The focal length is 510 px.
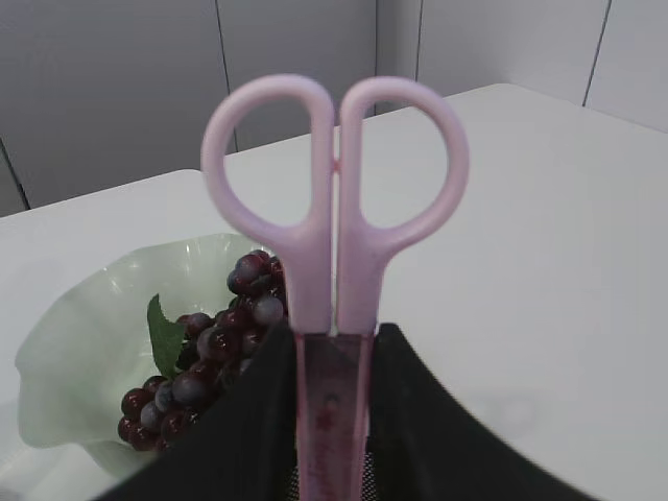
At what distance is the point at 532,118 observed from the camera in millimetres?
830

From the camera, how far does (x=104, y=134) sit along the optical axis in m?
0.985

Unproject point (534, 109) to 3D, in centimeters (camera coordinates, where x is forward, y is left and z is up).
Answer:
(86.6, -33.4, 20.5)

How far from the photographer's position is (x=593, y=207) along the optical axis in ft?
1.944

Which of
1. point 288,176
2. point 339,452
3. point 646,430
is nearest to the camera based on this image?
point 339,452

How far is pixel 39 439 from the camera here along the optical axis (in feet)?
0.950

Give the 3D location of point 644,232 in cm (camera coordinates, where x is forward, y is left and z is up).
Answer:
(54.5, -32.5, -0.2)

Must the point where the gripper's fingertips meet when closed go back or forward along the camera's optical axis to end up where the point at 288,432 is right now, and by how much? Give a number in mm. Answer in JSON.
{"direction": "back", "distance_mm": 24}

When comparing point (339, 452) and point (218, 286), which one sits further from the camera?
point (218, 286)

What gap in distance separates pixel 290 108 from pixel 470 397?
0.937 metres

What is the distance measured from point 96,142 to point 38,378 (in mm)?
755

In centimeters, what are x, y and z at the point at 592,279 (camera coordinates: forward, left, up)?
(48.3, -24.0, -4.5)

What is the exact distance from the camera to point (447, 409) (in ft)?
0.267

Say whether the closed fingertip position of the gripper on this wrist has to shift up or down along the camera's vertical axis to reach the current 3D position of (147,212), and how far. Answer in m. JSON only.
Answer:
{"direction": "up", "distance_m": 0.047}

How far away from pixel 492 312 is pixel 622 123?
524 millimetres

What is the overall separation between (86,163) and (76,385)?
74.5 centimetres

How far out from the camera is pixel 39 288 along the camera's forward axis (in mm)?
480

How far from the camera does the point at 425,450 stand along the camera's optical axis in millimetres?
70

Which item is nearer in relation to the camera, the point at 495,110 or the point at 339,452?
the point at 339,452

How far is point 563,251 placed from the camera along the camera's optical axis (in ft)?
1.718

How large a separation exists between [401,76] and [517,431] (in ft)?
3.420

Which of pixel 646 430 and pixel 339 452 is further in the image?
pixel 646 430

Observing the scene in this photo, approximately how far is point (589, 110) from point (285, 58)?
62.2cm

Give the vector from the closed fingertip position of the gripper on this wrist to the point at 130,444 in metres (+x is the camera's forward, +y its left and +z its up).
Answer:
(0.203, 0.128, -0.108)

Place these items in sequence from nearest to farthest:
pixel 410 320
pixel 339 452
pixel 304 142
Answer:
pixel 339 452
pixel 410 320
pixel 304 142

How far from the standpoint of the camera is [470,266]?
504 mm

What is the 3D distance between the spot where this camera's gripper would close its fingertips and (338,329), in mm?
6
